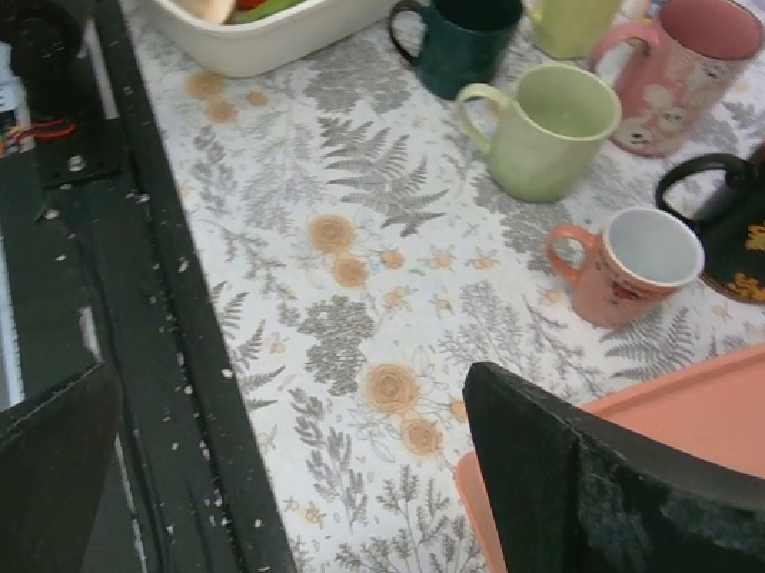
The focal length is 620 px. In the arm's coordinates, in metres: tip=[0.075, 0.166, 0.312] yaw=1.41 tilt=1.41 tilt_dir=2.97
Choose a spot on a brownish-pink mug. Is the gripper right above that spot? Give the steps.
Brownish-pink mug: pixel (645, 253)
Where the gripper would land: (277, 558)
Gap right in the picture ~ 0.274 m
Gap up in the picture ~ 0.207 m
Picture right, in the arm's axes = (cos(yaw), sin(yaw)) = (cos(1.41), sin(1.41)) = (0.160, 0.987)
Picture up, in the arm's axes = (-sin(yaw), cos(yaw)) = (-0.987, 0.160)
Move = gap right * picture right + gap up * picture up = 0.274 * (0.160, 0.987) + 0.207 * (-0.987, 0.160) = (-0.160, 0.304) m
Target = tip + move = (0.075, 0.166) + (-0.160, 0.304) = (-0.085, 0.470) m
Distance to move = sqrt((-0.160)**2 + 0.304**2) = 0.344 m
Lined up (within 0.02 m)? 0.344 >= 0.02, so no
